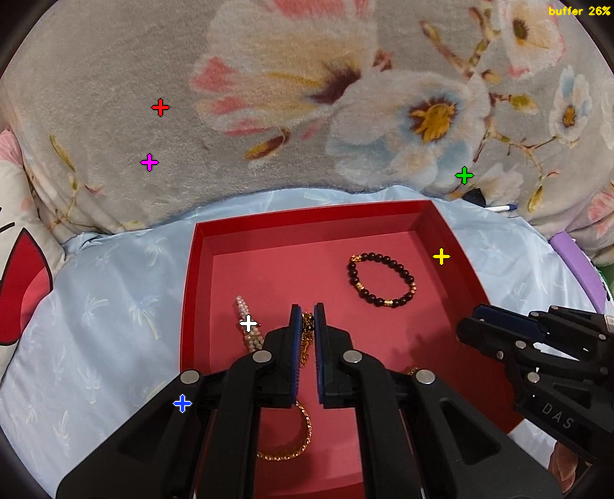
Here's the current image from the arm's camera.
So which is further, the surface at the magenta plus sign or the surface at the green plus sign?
surface at the green plus sign
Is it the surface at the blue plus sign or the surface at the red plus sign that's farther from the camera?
surface at the red plus sign
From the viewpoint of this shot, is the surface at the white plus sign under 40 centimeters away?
yep
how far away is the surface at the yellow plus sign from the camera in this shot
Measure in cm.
21.7
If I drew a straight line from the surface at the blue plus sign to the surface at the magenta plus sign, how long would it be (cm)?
27.5
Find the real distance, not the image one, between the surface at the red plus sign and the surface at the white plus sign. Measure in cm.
22.8
